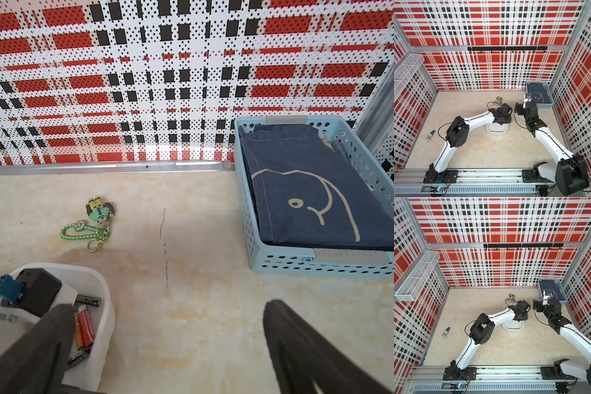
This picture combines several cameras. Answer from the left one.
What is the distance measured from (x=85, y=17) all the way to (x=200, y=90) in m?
0.232

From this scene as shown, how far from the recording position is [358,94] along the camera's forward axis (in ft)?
1.513

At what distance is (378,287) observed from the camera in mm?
357

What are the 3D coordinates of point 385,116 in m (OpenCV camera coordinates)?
(0.340, -0.137, 0.455)

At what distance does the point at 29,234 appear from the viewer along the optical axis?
380 mm

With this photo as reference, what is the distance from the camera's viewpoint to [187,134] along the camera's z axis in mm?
517

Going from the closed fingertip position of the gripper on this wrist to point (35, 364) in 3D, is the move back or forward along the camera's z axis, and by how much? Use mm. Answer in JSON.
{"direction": "back", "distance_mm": 23}

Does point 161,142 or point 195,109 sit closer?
point 195,109

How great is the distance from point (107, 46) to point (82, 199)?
27.9cm

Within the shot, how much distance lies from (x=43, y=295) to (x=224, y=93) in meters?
0.433

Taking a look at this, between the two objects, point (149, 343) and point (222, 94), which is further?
point (222, 94)

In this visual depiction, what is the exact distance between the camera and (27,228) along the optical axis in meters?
0.389

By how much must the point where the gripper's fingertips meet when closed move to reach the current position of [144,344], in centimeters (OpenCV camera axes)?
(-5.7, 13.1, 19.1)

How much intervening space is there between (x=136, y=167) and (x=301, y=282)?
0.395 meters

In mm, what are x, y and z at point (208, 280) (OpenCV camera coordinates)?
(16, 120, 347)

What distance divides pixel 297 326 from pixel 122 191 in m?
0.429

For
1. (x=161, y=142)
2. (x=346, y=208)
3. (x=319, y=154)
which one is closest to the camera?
(x=346, y=208)

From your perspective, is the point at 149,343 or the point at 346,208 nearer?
the point at 149,343

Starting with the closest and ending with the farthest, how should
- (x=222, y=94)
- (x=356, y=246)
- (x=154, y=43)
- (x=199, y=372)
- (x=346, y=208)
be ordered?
(x=199, y=372), (x=356, y=246), (x=346, y=208), (x=154, y=43), (x=222, y=94)

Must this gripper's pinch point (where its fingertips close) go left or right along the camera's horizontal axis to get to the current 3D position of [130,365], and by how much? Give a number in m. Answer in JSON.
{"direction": "left", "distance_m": 0.071}

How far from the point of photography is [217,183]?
48.5 centimetres

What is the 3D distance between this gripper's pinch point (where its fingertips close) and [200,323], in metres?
0.240

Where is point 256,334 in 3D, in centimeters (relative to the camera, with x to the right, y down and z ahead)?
(7.5, 16.8, 30.5)

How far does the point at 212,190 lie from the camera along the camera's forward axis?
1.547 feet

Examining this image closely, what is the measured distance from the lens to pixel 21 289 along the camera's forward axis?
0.167m

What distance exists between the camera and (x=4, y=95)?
0.409 metres

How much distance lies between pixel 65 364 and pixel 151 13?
1.426ft
